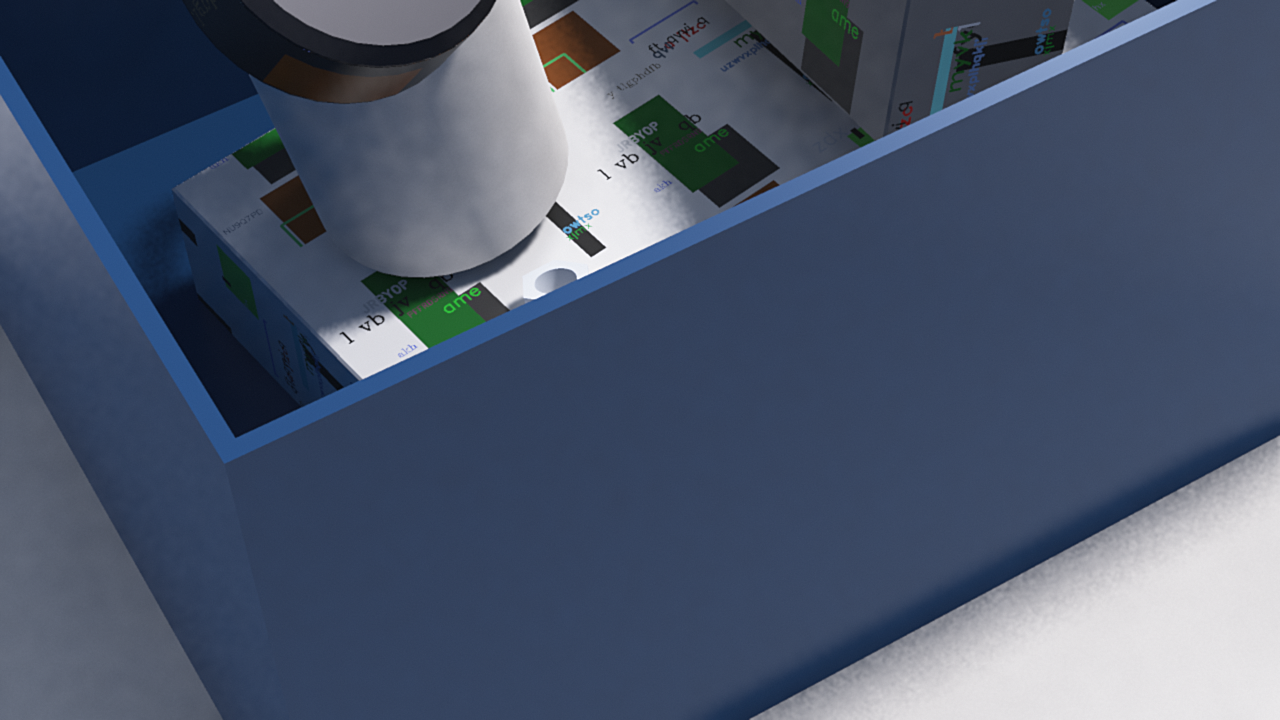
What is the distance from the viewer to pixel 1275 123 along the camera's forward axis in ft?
2.160

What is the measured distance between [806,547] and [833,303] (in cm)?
10.0

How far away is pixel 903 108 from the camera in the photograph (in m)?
0.730

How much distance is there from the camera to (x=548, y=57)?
822mm

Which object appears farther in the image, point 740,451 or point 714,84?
point 714,84

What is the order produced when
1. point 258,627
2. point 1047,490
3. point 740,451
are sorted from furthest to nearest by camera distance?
point 1047,490
point 740,451
point 258,627

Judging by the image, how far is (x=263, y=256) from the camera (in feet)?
2.538

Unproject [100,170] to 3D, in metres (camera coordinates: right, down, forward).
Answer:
(-0.182, -0.064, 0.871)

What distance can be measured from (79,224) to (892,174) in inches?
7.12

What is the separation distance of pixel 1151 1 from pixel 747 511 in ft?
1.075

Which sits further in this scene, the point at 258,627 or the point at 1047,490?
the point at 1047,490

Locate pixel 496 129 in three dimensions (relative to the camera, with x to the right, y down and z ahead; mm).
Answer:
(-40, -65, 726)

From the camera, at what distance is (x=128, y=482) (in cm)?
69.9

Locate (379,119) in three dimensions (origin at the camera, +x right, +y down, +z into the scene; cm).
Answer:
(-7.1, -6.5, 70.2)

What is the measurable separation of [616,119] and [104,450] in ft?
0.636

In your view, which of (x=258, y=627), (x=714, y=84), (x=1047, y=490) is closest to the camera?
(x=258, y=627)

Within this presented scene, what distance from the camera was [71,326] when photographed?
662 millimetres

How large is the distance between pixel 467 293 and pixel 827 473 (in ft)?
0.490

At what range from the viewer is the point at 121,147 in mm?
874

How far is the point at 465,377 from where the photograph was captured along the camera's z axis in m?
0.550

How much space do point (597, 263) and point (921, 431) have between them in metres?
0.137

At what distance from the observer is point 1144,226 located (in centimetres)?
66.0

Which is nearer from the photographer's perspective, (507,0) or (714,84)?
(507,0)
